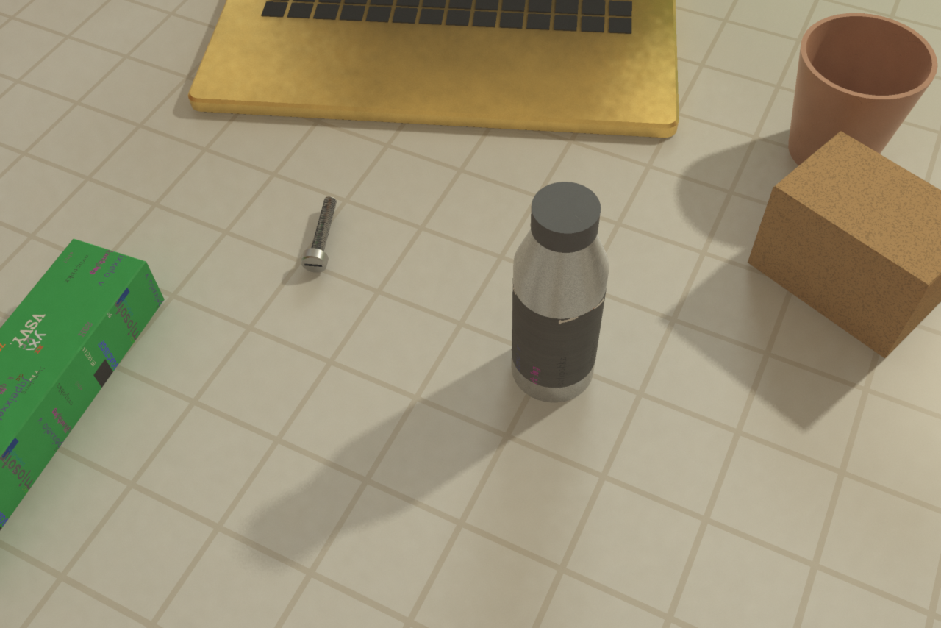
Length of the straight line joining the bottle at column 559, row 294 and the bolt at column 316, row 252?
Roughly 0.177 m.
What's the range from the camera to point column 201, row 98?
0.630 m, roughly.
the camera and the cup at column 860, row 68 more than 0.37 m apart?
yes
